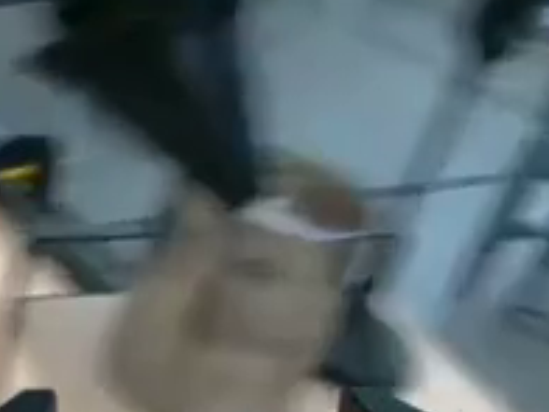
Of the point at x=289, y=96 and the point at x=421, y=306, the shallower in depth is the point at x=421, y=306.
The range from the camera to the point at x=105, y=88 is 27.2 centimeters.
Between the point at x=516, y=343 and the point at x=105, y=88, the distance is 260.4 centimeters.
